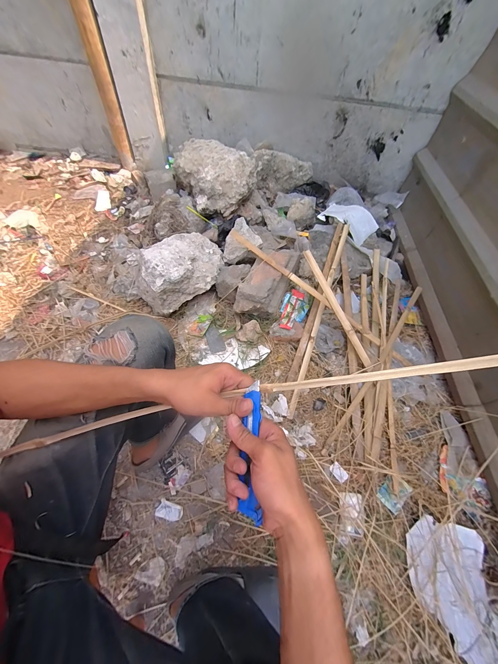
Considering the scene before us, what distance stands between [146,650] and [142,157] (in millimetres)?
1754

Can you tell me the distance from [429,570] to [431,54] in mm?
1726

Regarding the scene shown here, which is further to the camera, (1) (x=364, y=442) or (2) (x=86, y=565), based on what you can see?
(1) (x=364, y=442)

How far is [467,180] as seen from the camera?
3.011ft

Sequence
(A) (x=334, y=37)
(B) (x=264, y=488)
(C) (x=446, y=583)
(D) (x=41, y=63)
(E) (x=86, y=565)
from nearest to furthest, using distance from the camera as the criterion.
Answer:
1. (B) (x=264, y=488)
2. (E) (x=86, y=565)
3. (C) (x=446, y=583)
4. (A) (x=334, y=37)
5. (D) (x=41, y=63)

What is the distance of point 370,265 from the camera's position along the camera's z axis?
1.140 metres

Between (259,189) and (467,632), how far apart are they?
1700 mm

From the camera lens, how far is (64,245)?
1.099 meters

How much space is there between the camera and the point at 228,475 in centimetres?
28.8

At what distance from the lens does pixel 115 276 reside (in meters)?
1.034

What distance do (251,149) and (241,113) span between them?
15.6 centimetres

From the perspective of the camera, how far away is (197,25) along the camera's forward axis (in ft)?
3.264

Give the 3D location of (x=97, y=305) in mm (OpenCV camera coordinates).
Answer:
(-593, -105, 978)

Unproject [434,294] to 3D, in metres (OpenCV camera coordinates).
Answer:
(0.764, -0.153, 1.035)

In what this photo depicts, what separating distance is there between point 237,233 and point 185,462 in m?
0.845

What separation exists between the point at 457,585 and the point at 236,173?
146.4 cm

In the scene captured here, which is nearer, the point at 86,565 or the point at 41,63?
the point at 86,565

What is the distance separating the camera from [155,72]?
3.663ft

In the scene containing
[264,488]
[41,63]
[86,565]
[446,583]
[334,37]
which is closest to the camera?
[264,488]

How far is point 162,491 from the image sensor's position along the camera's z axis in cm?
70.9

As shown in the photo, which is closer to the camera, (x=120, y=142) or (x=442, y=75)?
(x=442, y=75)

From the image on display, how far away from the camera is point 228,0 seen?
0.927 meters

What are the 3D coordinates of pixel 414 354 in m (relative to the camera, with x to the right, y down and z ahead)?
(0.615, 0.083, 0.929)
